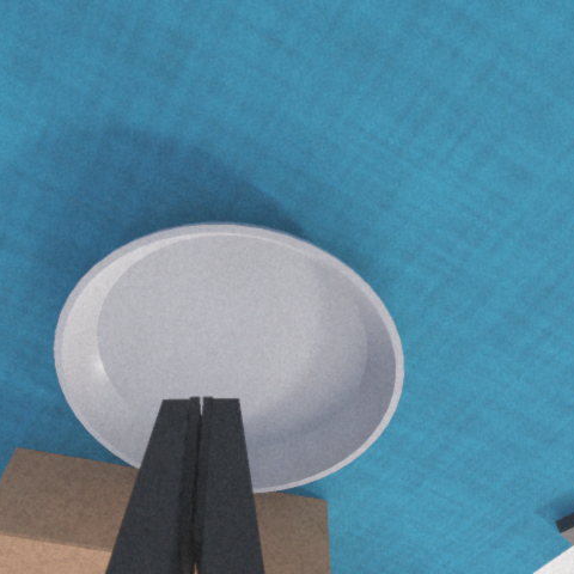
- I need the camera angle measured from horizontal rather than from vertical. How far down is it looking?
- 57 deg
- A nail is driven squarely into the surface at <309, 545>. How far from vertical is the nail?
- 90 deg
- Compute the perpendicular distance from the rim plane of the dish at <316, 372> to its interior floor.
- 1.1 cm
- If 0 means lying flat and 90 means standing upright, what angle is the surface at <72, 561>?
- 0 deg
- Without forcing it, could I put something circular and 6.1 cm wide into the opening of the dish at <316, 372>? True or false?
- True
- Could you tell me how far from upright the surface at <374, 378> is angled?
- 38 deg
